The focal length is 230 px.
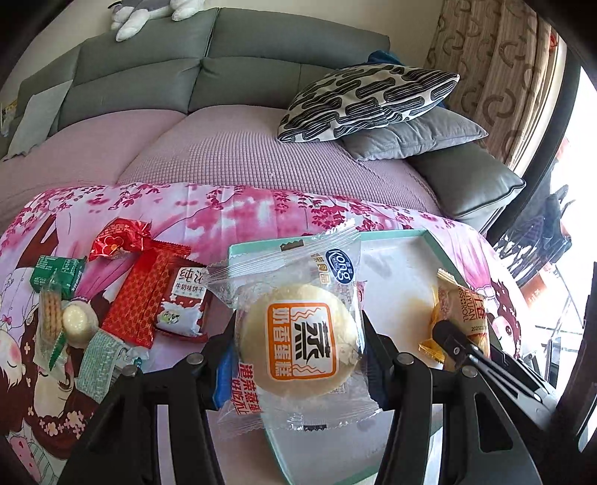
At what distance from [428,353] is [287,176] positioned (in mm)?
331

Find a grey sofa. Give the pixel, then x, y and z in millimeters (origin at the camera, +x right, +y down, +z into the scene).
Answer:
[231, 97], at (-234, -567, 648)

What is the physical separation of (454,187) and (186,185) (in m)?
0.56

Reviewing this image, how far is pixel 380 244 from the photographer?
28.9 centimetres

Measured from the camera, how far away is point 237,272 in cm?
13.2

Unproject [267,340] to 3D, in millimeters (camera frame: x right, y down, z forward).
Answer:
(-12, 35, 90)

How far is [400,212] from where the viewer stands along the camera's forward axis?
367mm

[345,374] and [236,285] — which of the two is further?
[236,285]

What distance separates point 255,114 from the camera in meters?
0.57

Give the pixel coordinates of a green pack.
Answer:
(56, 271)

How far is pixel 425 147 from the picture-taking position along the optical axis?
0.44 metres

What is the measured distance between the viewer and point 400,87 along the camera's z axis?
12.55 inches

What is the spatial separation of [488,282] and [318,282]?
1.259 feet

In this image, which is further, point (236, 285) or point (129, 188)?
point (129, 188)

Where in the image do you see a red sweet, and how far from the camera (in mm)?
[118, 241], 181 mm

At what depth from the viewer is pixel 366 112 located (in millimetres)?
371

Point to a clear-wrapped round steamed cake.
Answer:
[297,338]

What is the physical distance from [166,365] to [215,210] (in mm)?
195

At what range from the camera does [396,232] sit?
0.936 ft

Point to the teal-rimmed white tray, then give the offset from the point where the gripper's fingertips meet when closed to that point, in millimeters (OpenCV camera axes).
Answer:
[388, 235], offset (119, -63, 151)

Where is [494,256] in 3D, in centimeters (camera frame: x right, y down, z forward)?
(43.9, -0.2, 37.2)

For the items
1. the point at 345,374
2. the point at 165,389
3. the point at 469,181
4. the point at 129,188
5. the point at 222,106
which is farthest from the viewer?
the point at 222,106

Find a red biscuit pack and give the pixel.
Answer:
(149, 295)
